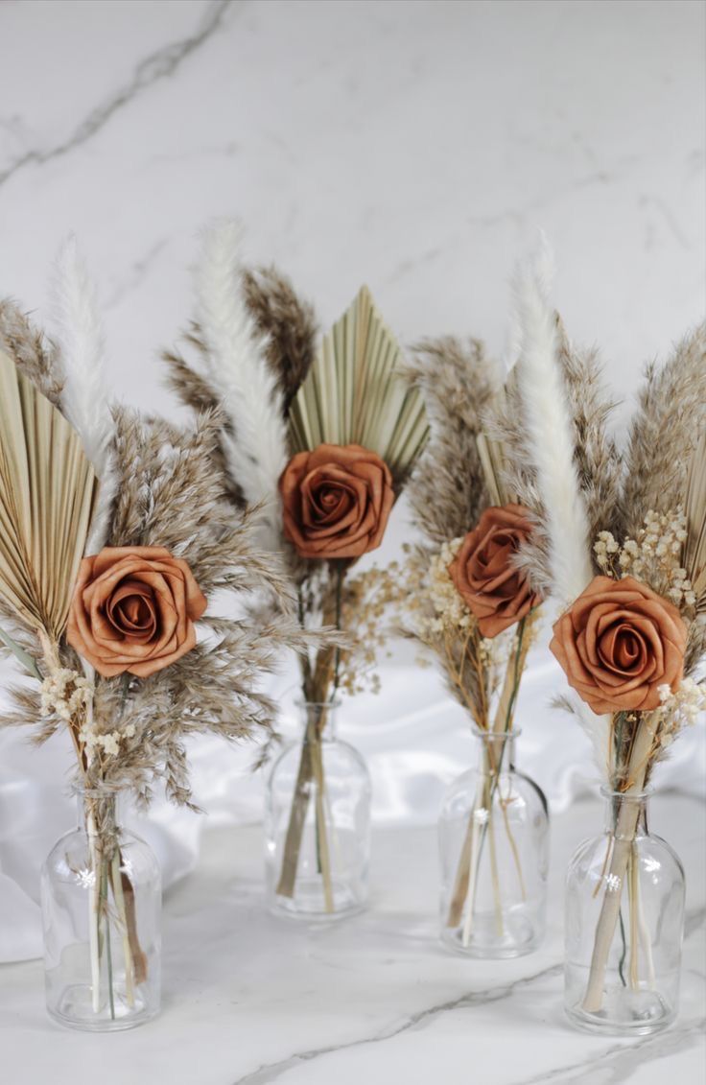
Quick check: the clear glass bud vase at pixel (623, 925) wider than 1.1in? Yes
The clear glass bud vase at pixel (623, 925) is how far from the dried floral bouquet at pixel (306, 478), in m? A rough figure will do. The distance is about 0.30m.
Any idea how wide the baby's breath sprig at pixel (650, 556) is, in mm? I'd put it at 40mm.
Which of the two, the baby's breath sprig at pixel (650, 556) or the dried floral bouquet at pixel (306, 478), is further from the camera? The dried floral bouquet is the farther one.
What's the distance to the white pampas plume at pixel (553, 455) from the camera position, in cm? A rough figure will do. Approximately 93cm.
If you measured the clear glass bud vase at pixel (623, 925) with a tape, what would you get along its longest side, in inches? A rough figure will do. Looks like 5in.
